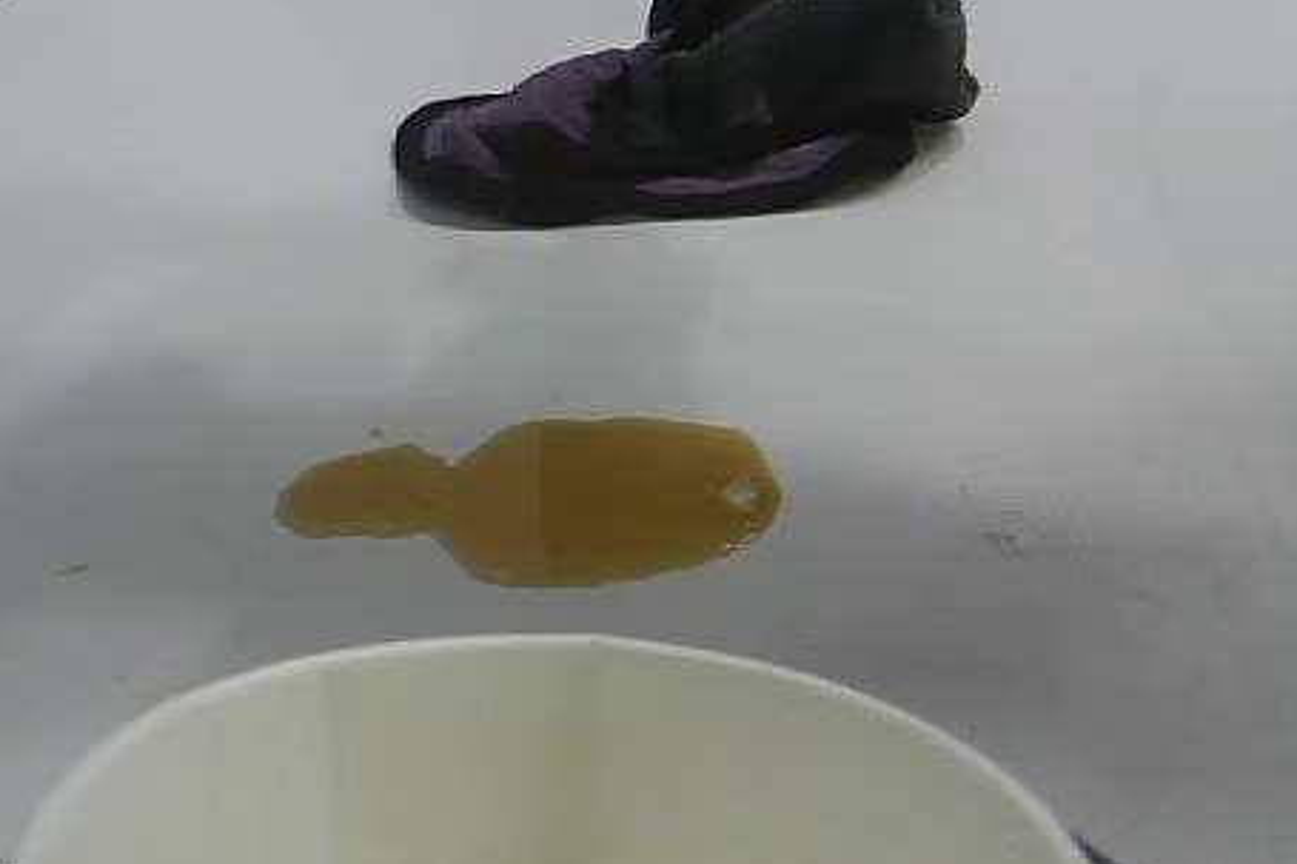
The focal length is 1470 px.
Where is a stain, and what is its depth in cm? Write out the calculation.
Position in the image: (560, 500)
Endpoints: (280, 503), (779, 503)
Apparent span = 779 - 280 = 499 px
Actual span ~ 9.2 cm
Distance = focal length * actual span / apparent span = 1470 * 9.2 / 499 = 27.1 cm
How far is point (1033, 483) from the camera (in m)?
0.276
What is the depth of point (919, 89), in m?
0.366
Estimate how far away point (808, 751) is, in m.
0.113
